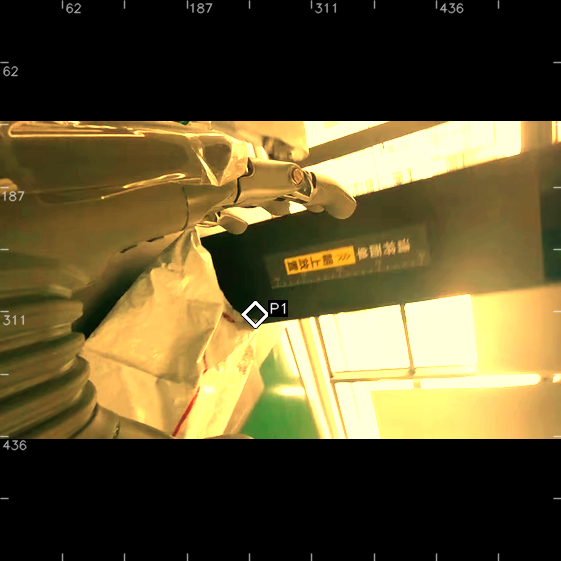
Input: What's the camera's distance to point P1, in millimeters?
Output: 393
